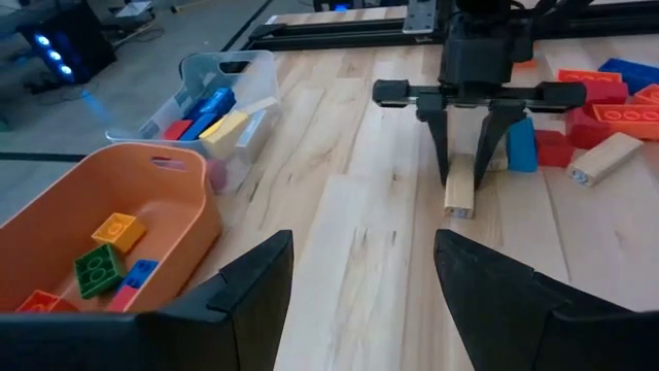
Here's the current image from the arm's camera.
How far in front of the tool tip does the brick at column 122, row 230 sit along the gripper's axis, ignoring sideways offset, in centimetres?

19.8 cm

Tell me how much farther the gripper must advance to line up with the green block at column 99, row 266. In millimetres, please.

162 mm

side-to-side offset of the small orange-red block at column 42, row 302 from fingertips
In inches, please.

10.3 in left

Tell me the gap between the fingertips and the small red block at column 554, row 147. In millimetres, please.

312 mm

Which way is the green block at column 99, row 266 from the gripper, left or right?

Left

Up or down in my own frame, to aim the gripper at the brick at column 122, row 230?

Down

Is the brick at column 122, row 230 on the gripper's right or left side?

Left

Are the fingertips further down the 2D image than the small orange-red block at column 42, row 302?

No

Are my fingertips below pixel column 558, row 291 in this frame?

No

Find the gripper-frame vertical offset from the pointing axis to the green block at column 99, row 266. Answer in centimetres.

11.4 cm down

